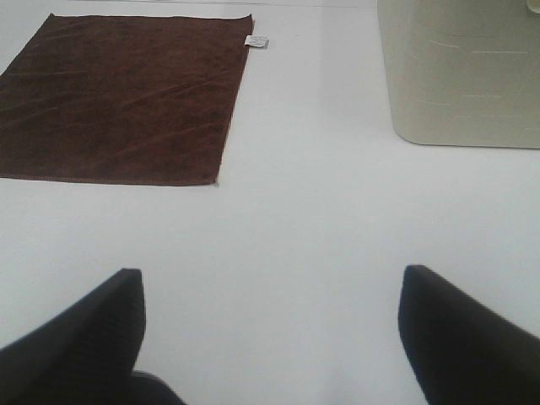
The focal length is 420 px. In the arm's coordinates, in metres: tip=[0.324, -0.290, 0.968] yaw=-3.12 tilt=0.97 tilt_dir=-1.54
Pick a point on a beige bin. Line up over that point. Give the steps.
Beige bin: at (460, 71)
Going straight down, the gripper lands: below the image
Error right in the image ≈ 0.177 m
Error up in the image ≈ 0.262 m
Image right, in the arm's axes = (cos(yaw), sin(yaw)) = (cos(-3.12), sin(-3.12)) = (-1.000, -0.022)
Image up, in the arm's axes = (-sin(yaw), cos(yaw)) = (0.022, -1.000)
Move = error right × image right + error up × image up = 0.177 × (-1.000, -0.022) + 0.262 × (0.022, -1.000) = (-0.171, -0.266) m
New position = tip + move = (0.324, -0.290) + (-0.171, -0.266) = (0.153, -0.556) m
Length of the move = √((-0.171)² + (-0.266)²) = 0.316 m
Lined up already (within 0.02 m)? 0.316 ≥ 0.02, so no
